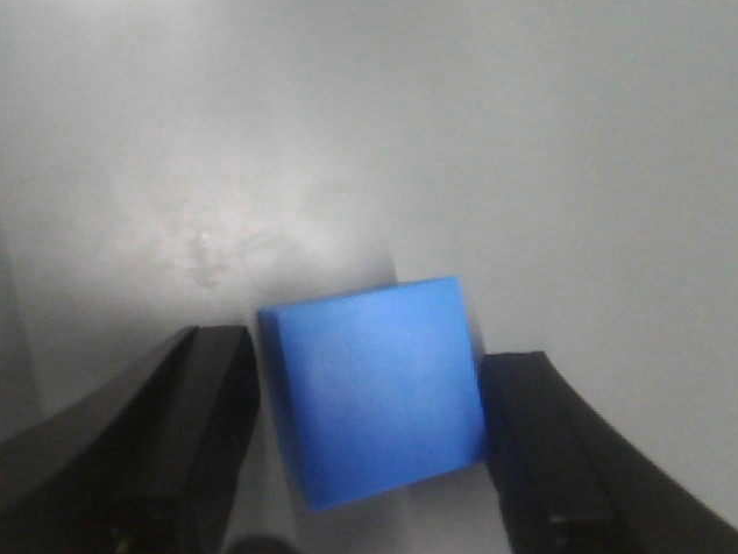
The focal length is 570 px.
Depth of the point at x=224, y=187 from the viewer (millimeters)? Roughly 132 mm.
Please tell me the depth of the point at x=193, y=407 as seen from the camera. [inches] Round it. 4 in or so.
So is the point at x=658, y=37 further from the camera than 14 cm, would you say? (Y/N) Y.
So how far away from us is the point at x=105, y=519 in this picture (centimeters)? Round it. I'd estimate 7 cm.
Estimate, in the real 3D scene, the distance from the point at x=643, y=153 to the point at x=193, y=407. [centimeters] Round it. My estimate is 15 cm.
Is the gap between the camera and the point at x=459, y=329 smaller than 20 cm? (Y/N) Y.
